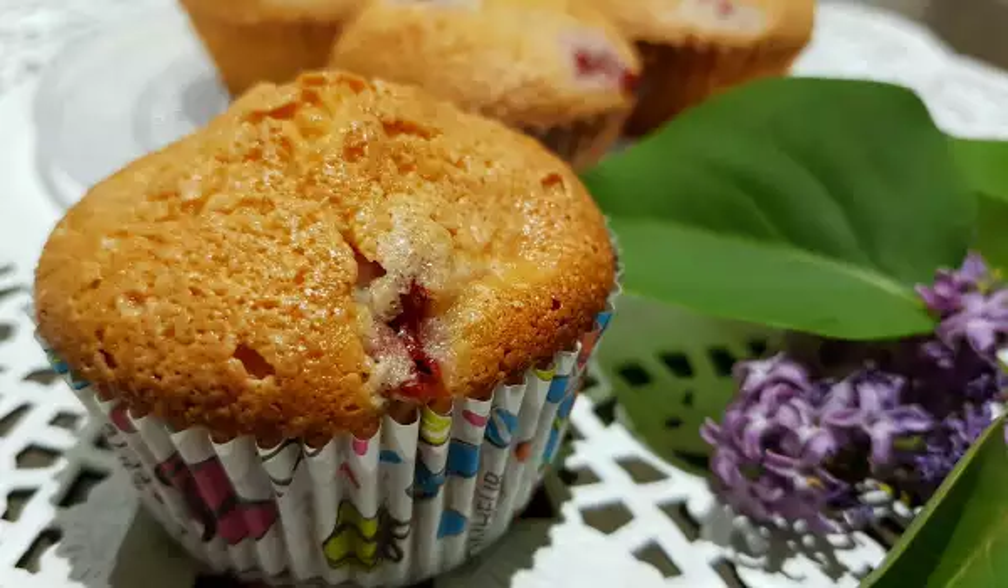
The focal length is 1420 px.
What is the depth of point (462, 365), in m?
0.17
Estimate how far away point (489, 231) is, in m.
0.18
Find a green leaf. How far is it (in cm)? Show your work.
Location: (792, 207)
Endpoints: (600, 204), (973, 210)
Size in pixels = √((973 − 600)² + (210 − 204)²) = 373 px
Real size ≈ 5.6 cm
Distance = focal length × real size ÷ size in pixels = 1420 × 5.6 ÷ 373 = 21.3 cm
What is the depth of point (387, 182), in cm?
17.5
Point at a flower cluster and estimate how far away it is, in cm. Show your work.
Location: (866, 414)
Endpoints: (724, 498), (1007, 333)
Size in pixels = √((1007 − 724)² + (498 − 333)²) = 328 px
Real size ≈ 4.4 cm
Distance = focal length × real size ÷ size in pixels = 1420 × 4.4 ÷ 328 = 19.0 cm
